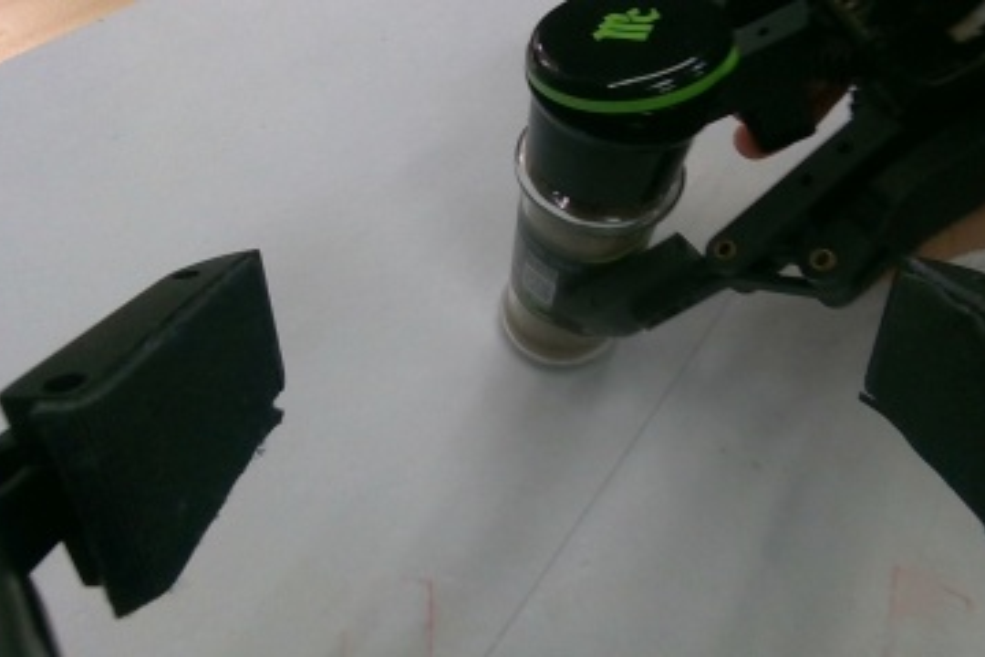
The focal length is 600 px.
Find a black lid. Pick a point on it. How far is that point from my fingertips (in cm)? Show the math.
Where the fingertips would meet: at (565, 303), depth: about 10.8 cm
Black lid: at (625, 56), depth: about 11.3 cm
Ahead = object depth - fingertip depth = 11.3 - 10.8 = 0.5 cm
Right of the fingertips: about 1.2 cm
Down from the fingertips: about -4.7 cm
Distance = sqrt(ahead^2 + right^2 + down^2) = sqrt(0.5^2 + 1.2^2 + (-4.7)^2) = 4.9 cm
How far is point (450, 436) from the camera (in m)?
0.186
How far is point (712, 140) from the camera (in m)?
0.267
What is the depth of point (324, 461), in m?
0.178
